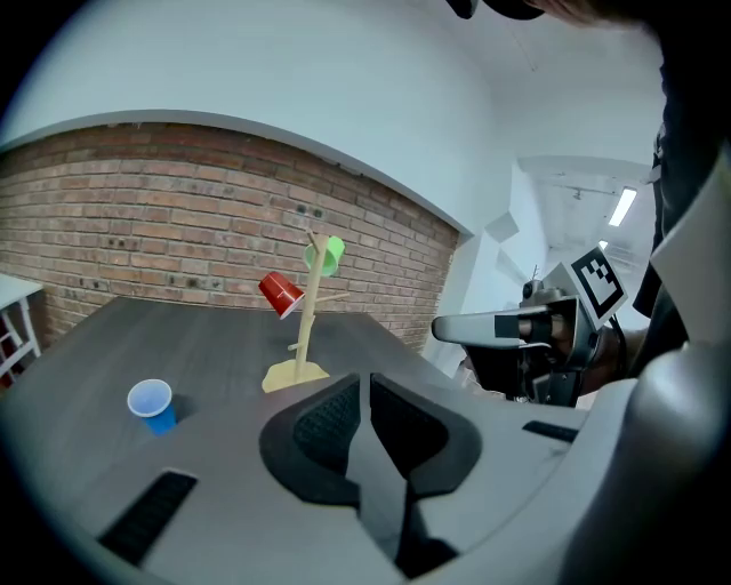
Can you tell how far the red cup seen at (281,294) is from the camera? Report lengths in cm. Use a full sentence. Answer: The range from the camera to the red cup seen at (281,294) is 30.2 cm.
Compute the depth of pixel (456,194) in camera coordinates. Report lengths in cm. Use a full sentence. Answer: Looking through the camera, pixel (456,194) is about 90.9 cm away.
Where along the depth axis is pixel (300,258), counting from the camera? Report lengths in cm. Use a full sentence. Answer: The camera is separated from pixel (300,258) by 72.4 cm.
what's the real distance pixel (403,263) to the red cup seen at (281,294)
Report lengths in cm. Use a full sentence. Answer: The distance from pixel (403,263) to the red cup seen at (281,294) is 85.2 cm.
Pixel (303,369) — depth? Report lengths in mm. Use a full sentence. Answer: Pixel (303,369) has a depth from the camera of 361 mm.
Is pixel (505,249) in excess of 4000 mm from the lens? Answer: no
